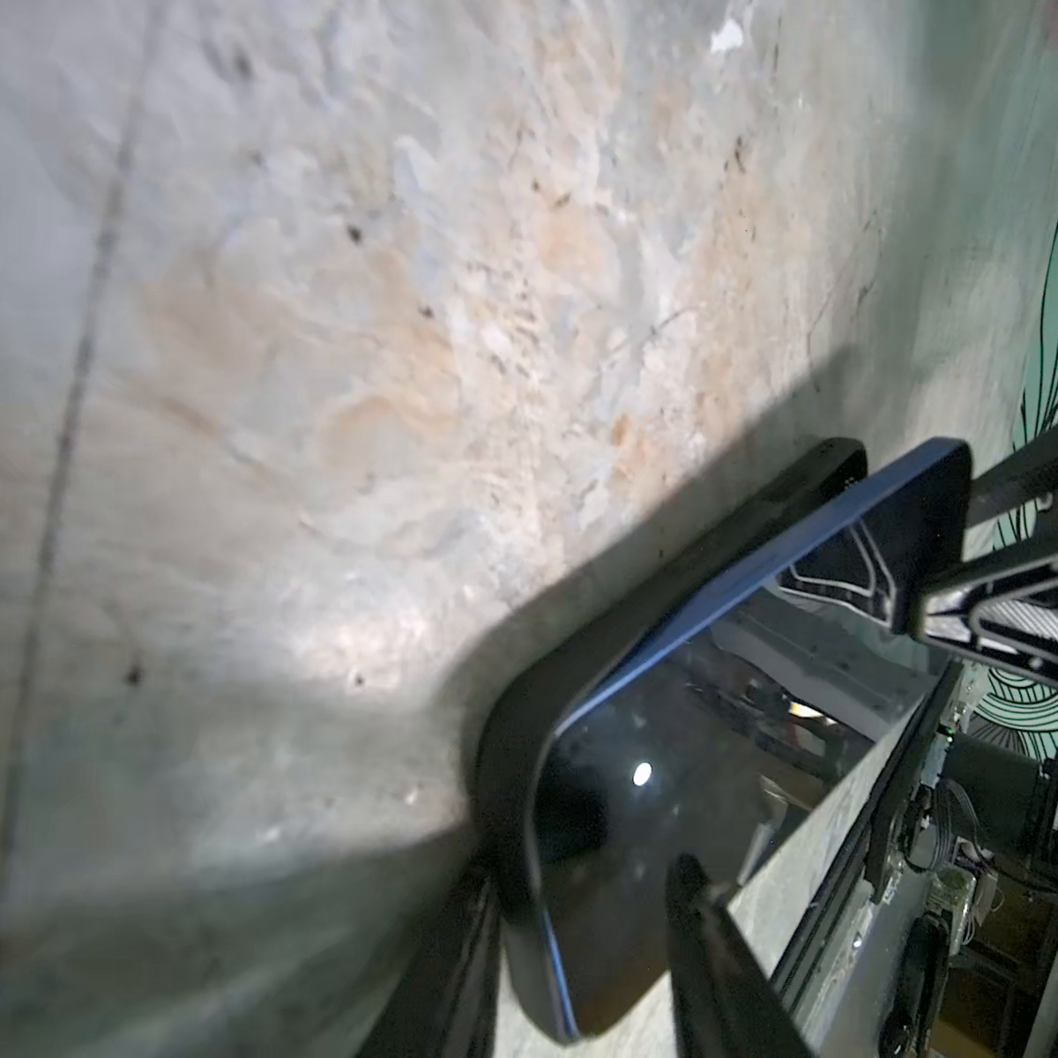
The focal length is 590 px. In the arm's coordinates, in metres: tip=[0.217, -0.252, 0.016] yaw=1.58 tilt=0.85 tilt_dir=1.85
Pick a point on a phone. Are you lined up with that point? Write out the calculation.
Phone: pixel (663, 825)
Where the gripper would land if lowered vertically: (577, 888)
Offset right in the image ≈ 0.019 m
Offset up in the image ≈ 0.002 m
Image right, in the arm's axes = (cos(yaw), sin(yaw)) = (cos(1.58), sin(1.58)) = (-0.009, 1.000)
Image up, in the arm's axes = (-sin(yaw), cos(yaw)) = (-1.000, -0.009)
Move = offset right * image right + offset up * image up = 0.019 * (-0.009, 1.000) + 0.002 * (-1.000, -0.009) = (-0.002, 0.019) m
Goal = tip + move = (0.217, -0.252) + (-0.002, 0.019) = (0.215, -0.233) m
Length of the move = sqrt((-0.002)^2 + 0.019^2) = 0.019 m
Lined up (within 0.02 m)? 0.019 < 0.02, so yes
